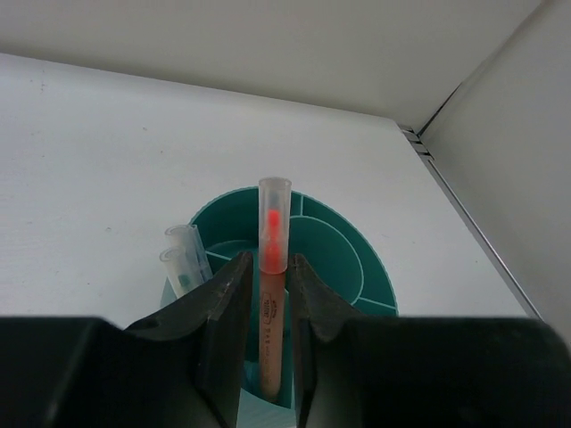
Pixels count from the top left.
[request] Tell me the distance between the spot at pixel 275,144 and the spot at pixel 135,274. Answer in inches. Leave out the unit.
[reply] 9.5
[request] Compared with the spot at pixel 275,144, is the spot at pixel 115,110 farther from the camera?
[reply] No.
[request] please estimate depth for the spot at pixel 353,96
Answer in inches. Leave out the unit.
[reply] 22.0
[request] How far is the spot at pixel 38,127 from me, looking through this camera, in inches? Leave out the unit.
[reply] 12.3
[request] what is distance between the spot at pixel 183,343 and the spot at pixel 353,96
Answer in inches. Leave out the unit.
[reply] 21.9
[request] how much further back is the spot at pixel 435,47 compared to the spot at pixel 183,343
Answer in inches. Leave out the unit.
[reply] 18.2
